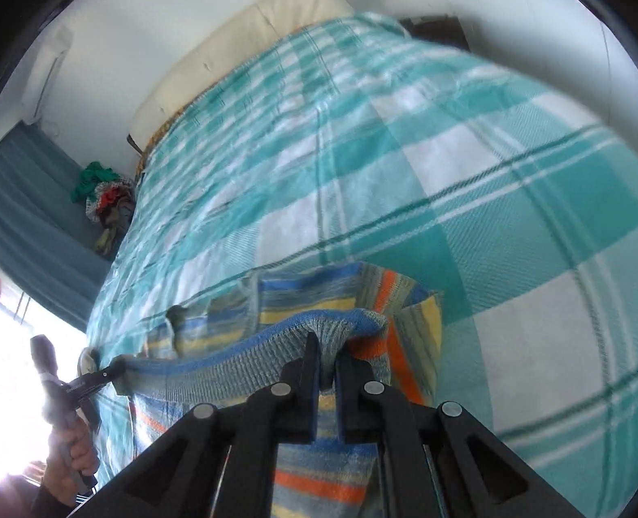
1. How far away does the surface at <485, 354> sit from the point where this was shot (cm)?
Maybe 11 centimeters.
2. At what distance from the camera does the surface at <476, 432> appear (cm)?
About 5 centimeters.
3. Need depth of the surface at <301, 419> from the camera. Answer in cm.
About 6 centimeters from the camera.
4. Quick one: the surface at <424, 216> nearer the lens than the surface at <231, 291>?
yep
5. Between the surface at <514, 354> and the surface at <302, 256>, which is nearer the lens?
The surface at <514, 354> sits closer.
